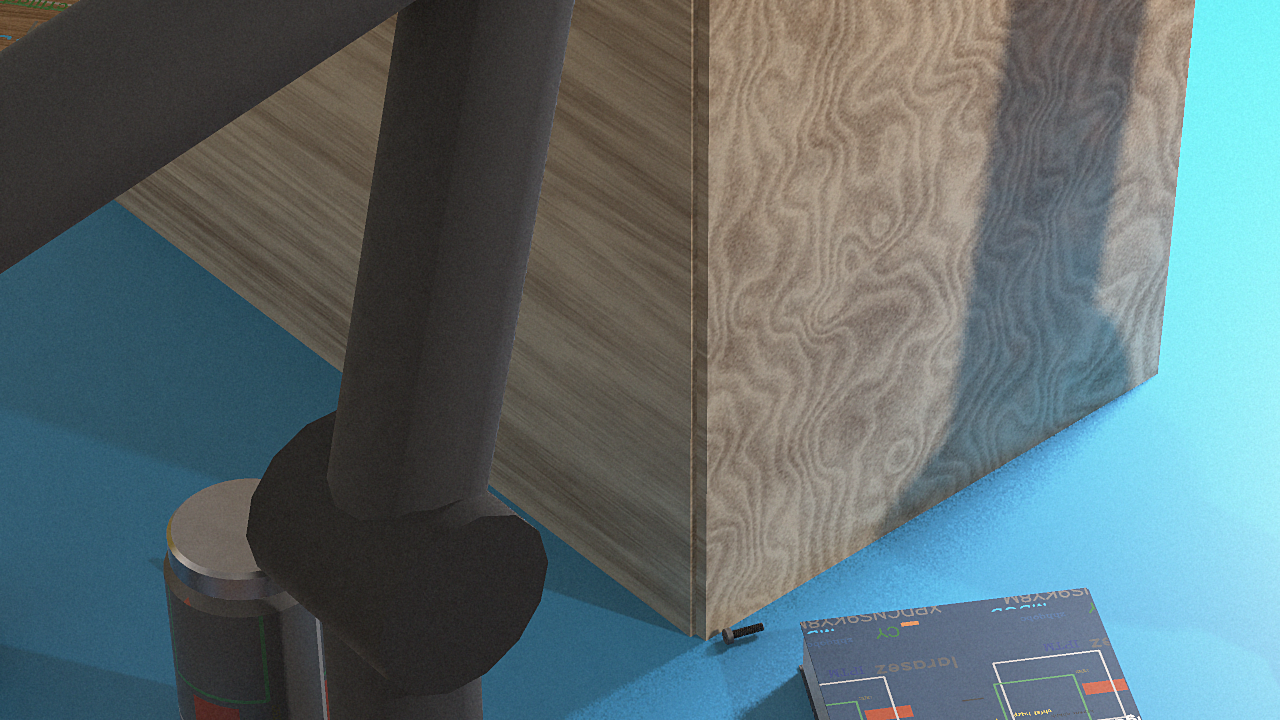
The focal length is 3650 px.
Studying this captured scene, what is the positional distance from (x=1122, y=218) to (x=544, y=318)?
0.287m

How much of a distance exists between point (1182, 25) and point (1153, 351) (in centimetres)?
19.1

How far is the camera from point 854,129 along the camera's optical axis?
5.096 feet

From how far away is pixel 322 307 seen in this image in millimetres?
1806

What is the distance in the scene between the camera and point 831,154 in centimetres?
155.1

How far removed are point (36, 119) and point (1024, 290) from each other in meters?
0.624

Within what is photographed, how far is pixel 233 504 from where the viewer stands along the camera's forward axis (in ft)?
4.988

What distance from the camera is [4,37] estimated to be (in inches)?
143.92

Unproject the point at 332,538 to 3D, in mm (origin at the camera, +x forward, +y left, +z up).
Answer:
(1383, 117, -68)

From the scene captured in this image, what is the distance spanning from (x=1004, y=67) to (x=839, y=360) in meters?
0.149

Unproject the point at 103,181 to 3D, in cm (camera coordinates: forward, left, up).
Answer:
(122.1, 18.0, 6.0)

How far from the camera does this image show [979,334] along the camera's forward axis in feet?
5.546

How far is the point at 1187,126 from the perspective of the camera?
1988mm

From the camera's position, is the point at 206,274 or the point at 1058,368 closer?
the point at 1058,368

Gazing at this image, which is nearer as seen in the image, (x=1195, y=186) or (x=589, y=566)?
(x=589, y=566)

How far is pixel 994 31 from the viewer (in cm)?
158.8

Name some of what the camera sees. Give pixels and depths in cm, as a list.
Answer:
- jar (236, 619): 149.5 cm

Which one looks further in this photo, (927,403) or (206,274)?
(206,274)
